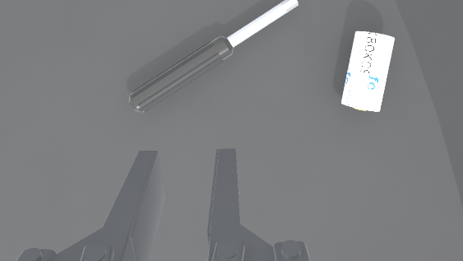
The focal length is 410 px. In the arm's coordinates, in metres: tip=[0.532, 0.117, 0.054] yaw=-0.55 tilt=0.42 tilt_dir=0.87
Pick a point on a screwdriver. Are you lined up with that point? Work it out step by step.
Screwdriver: at (201, 61)
Where the gripper would land: (207, 110)
Error right in the image ~ -0.003 m
Error up in the image ~ 0.033 m
Image right, in the arm's axes = (cos(yaw), sin(yaw)) = (cos(-0.55), sin(-0.55)) = (0.853, -0.523)
Image up, in the arm's axes = (-sin(yaw), cos(yaw)) = (0.523, 0.853)
Move = error right * image right + error up * image up = -0.003 * (0.853, -0.523) + 0.033 * (0.523, 0.853) = (0.015, 0.030) m
Target = tip + move = (0.532, 0.117) + (0.015, 0.030) = (0.547, 0.147) m
Distance to move = sqrt(0.015**2 + 0.030**2) = 0.034 m
Lined up (within 0.02 m)? 0.034 >= 0.02, so no
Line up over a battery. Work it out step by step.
Battery: at (368, 71)
Where the gripper would land: (207, 110)
Error right in the image ~ 0.104 m
Error up in the image ~ 0.025 m
Image right, in the arm's axes = (cos(yaw), sin(yaw)) = (cos(-0.55), sin(-0.55)) = (0.853, -0.523)
Image up, in the arm's axes = (-sin(yaw), cos(yaw)) = (0.523, 0.853)
Move = error right * image right + error up * image up = 0.104 * (0.853, -0.523) + 0.025 * (0.523, 0.853) = (0.102, -0.033) m
Target = tip + move = (0.532, 0.117) + (0.102, -0.033) = (0.634, 0.084) m
Distance to move = sqrt(0.102**2 + (-0.033)**2) = 0.107 m
Lined up to begin with (within 0.02 m)? 0.107 >= 0.02, so no
